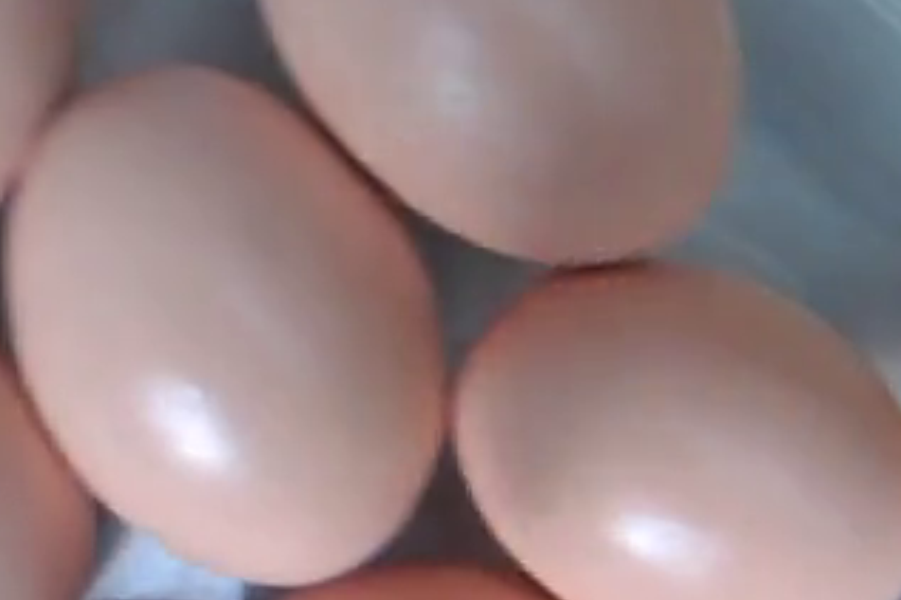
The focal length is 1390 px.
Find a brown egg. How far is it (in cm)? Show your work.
Location: (495, 4)
Edges: (271, 28), (731, 28)
Size in pixels = 731 − 271 = 460 px
Physical size ≈ 4.5 cm
Depth = focal length × physical size ÷ size in pixels = 1390 × 4.5 ÷ 460 = 13.6 cm
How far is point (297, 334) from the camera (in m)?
0.135
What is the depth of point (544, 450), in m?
0.144
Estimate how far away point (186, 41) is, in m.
0.172
